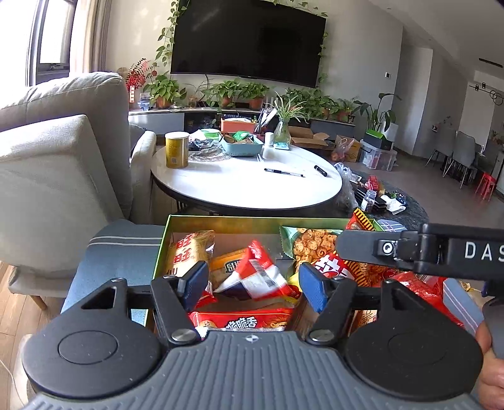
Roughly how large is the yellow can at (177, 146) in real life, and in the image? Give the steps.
Real span ~ 12.8 cm
Opposite edges: (177, 131), (177, 168)
Span in pixels = 168 - 131 = 37 px
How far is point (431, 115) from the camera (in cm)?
309.5
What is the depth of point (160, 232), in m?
0.33
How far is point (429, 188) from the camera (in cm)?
239.2
